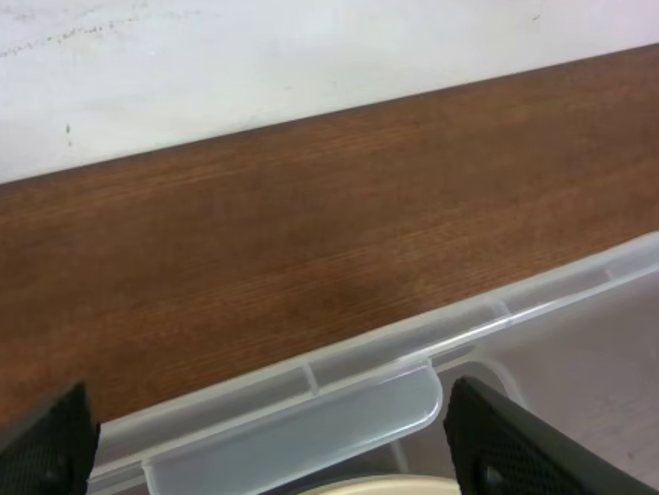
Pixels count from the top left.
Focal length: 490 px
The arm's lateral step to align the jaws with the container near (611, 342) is eighteen centimetres right.
